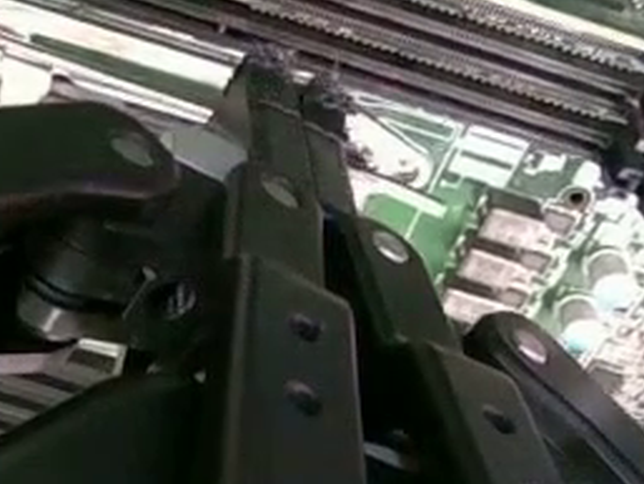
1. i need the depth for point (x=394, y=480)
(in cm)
9 cm
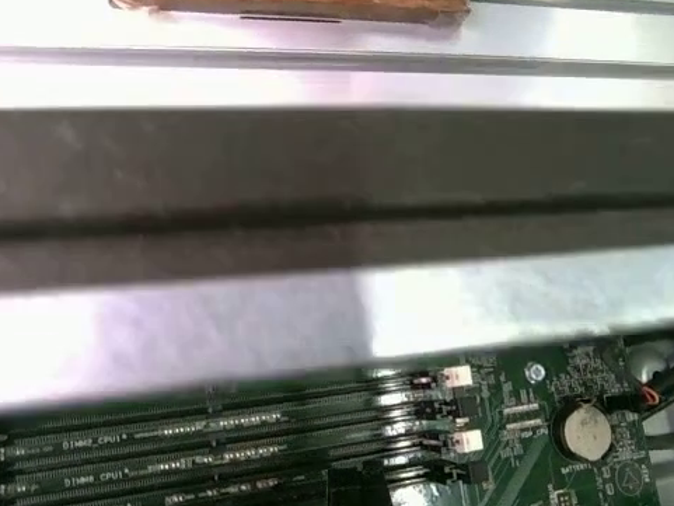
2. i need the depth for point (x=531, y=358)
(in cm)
21 cm
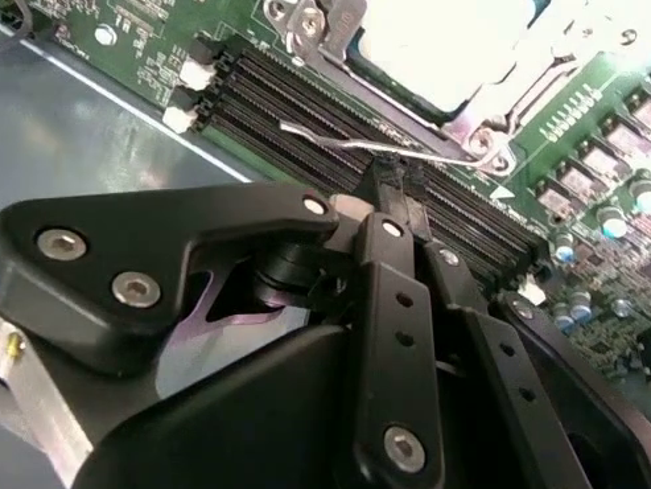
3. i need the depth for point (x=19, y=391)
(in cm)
7 cm
